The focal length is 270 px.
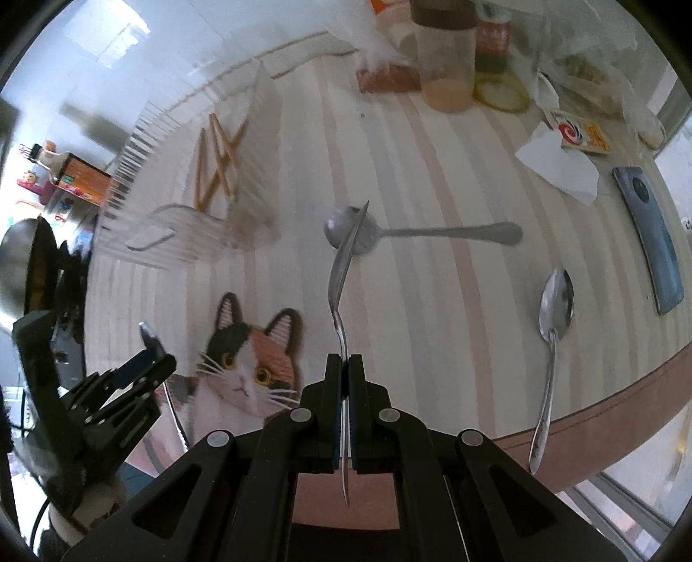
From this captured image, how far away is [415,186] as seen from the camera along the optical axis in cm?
20.5

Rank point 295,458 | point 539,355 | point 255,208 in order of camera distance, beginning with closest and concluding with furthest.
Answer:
1. point 295,458
2. point 539,355
3. point 255,208

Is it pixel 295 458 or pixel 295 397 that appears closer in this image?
pixel 295 458

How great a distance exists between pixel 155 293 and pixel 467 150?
1.221 feet

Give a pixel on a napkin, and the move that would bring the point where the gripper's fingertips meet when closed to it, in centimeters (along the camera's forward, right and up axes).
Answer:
(558,164), offset (3.6, 19.4, 15.6)

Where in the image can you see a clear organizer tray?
(207, 207)

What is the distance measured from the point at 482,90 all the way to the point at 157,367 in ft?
1.304

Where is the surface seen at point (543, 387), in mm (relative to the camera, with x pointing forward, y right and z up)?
(152, 149, -70)

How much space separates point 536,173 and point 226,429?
1.217ft

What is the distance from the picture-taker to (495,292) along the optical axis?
0.175 m

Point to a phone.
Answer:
(653, 233)

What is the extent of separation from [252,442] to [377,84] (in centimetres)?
32.3

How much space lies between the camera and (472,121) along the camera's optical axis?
0.662ft

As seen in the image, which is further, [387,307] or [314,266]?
[314,266]

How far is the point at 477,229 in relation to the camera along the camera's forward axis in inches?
7.34

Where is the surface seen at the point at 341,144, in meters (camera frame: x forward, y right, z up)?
(0.231, -0.006, 0.147)

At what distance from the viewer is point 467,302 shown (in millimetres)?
180

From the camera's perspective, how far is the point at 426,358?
0.591 ft

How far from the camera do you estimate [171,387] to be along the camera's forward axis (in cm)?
23.3

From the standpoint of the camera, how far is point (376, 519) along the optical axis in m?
0.162
